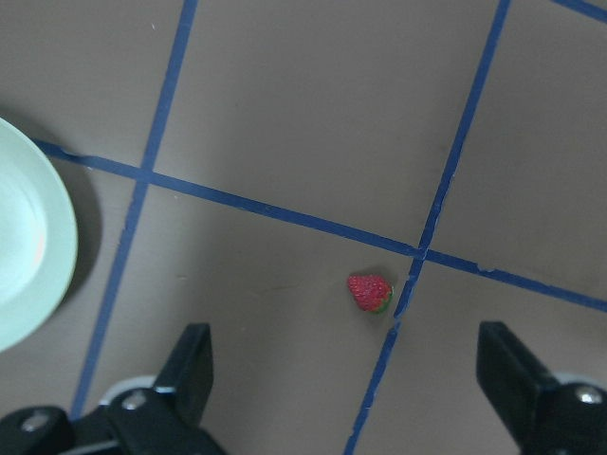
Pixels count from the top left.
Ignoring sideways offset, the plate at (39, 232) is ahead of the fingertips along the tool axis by 0.177 metres.
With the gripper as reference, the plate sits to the left.
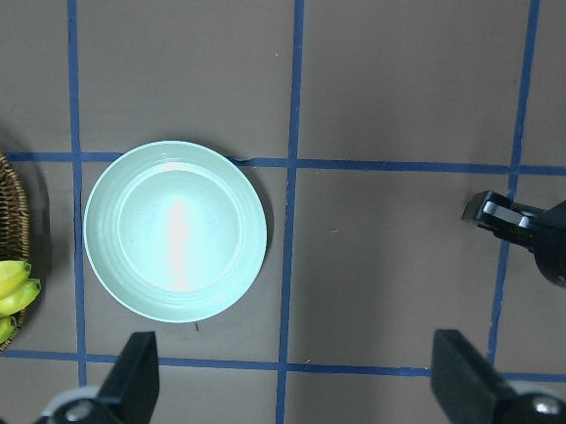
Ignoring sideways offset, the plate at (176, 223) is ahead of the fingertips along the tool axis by 0.350 metres.
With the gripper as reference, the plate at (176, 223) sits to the left.
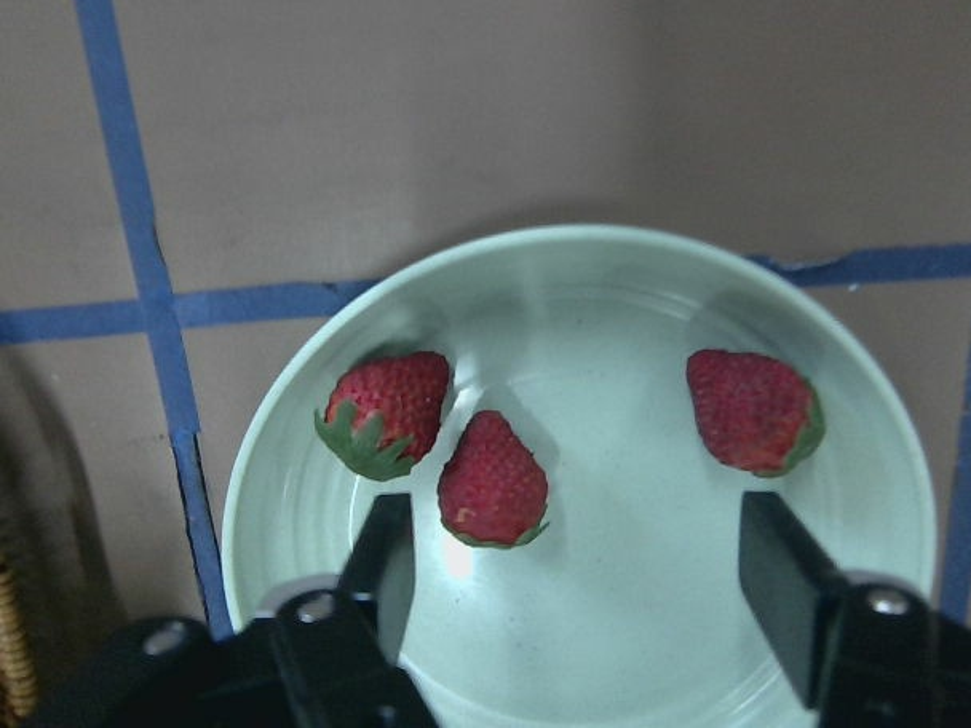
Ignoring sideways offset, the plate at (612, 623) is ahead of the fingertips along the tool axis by 0.064 metres.
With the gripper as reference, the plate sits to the right.
